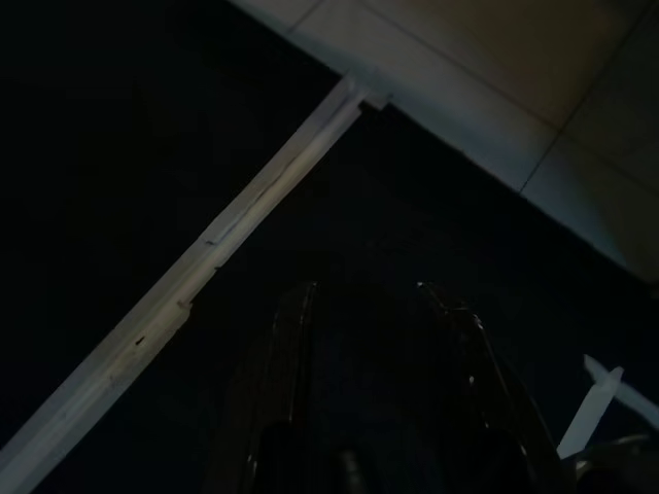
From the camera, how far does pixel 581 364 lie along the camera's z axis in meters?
0.48

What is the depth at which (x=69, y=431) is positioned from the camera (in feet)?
1.40

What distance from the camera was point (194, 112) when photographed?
1.795 ft

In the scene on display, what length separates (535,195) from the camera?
0.56 meters

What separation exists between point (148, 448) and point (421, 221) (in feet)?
1.30

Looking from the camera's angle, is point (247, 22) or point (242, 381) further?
point (247, 22)

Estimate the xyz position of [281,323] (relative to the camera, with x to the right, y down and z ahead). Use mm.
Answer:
(-10, 15, 84)

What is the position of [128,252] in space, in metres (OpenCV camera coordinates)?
(-0.241, 0.008, 0.487)

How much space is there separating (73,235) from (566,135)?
66.2cm

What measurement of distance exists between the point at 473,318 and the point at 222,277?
16.74 inches

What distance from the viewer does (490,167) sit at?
0.56 meters

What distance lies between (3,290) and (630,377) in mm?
727

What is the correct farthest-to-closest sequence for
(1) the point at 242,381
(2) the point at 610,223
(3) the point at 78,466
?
(2) the point at 610,223
(3) the point at 78,466
(1) the point at 242,381

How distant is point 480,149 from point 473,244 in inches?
5.46

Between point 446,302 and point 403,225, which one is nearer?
point 446,302

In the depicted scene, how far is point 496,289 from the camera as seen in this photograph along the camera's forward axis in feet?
1.66

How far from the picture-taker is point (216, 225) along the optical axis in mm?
503

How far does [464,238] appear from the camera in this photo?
0.52m

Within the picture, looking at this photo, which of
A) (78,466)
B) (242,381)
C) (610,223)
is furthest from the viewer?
(610,223)

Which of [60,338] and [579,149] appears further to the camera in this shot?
[579,149]

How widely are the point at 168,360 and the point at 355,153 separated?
1.100 ft

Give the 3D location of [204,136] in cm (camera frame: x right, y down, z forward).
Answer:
(-16.7, -14.1, 53.7)

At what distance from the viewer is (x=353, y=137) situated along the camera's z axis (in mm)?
553
